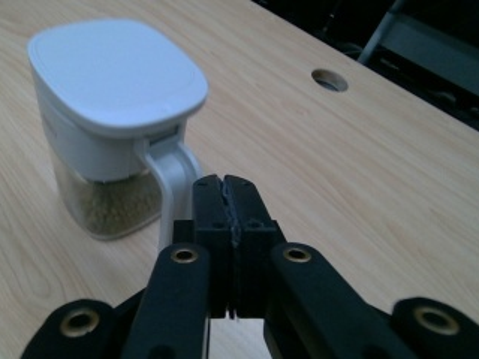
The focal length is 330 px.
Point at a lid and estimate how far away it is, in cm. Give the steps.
Pixel: (120, 78)
Edge pixels: (47, 91), (192, 62)
Apparent span = √((192 − 47)² + (91 − 62)²) = 148 px
Real span ≈ 7.3 cm
Depth = focal length × real span / apparent span = 330 × 7.3 / 148 = 16.3 cm
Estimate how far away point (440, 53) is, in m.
1.587
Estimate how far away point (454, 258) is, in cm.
27.7
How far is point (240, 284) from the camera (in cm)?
7.9
